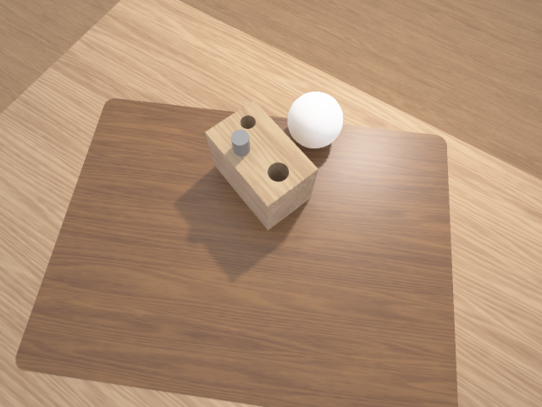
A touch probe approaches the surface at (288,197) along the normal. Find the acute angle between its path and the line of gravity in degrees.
90
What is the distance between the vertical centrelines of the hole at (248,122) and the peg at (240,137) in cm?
3
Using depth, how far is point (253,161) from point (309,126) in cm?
9
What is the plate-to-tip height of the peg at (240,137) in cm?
2
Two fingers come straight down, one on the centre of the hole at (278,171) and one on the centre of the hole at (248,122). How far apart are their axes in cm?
7
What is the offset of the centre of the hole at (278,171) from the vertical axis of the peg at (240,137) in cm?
5
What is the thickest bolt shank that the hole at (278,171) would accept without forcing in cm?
2
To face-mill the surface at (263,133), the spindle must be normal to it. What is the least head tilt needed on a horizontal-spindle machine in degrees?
90
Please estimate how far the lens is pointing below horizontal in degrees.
69
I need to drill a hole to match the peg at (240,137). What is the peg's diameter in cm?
2
